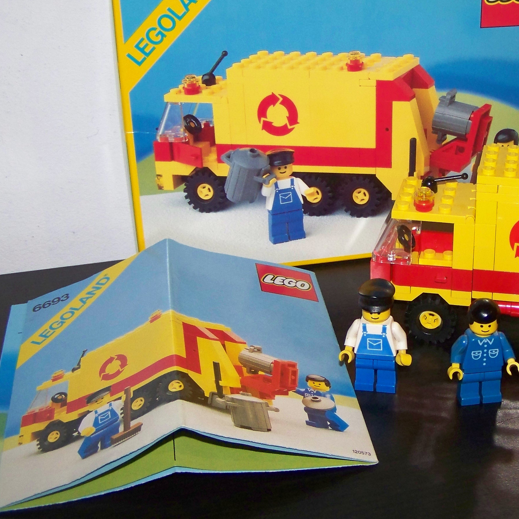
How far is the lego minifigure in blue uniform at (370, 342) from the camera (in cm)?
36.3
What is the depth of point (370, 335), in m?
0.356
